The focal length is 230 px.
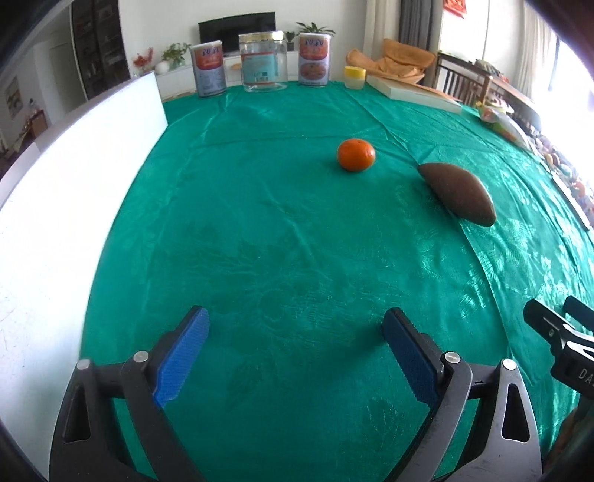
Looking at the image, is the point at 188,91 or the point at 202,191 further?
the point at 188,91

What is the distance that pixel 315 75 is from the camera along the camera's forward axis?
371 millimetres

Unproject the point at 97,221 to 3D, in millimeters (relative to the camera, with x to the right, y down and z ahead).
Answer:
(-169, -21, 142)

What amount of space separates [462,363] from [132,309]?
0.578 ft

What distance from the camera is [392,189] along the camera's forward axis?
18.2cm

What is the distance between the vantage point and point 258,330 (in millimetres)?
114

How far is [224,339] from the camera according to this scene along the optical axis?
4.34 inches

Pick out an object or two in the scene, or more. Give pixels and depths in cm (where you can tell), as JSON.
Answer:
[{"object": "white box", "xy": [67, 177]}, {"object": "green tablecloth", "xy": [282, 230], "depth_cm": 15.5}]

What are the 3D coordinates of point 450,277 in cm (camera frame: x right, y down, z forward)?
(10.7, 2.2, 12.9)

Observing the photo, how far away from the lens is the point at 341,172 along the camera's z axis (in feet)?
0.640

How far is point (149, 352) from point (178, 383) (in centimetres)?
1.7

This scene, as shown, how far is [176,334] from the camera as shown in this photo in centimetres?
8.4

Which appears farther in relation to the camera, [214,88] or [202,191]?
[214,88]

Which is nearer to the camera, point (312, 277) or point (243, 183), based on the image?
point (312, 277)

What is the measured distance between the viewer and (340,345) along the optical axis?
10.9cm

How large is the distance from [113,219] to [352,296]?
0.703ft

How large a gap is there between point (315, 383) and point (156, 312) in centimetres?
10.0

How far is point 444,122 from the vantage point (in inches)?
12.48
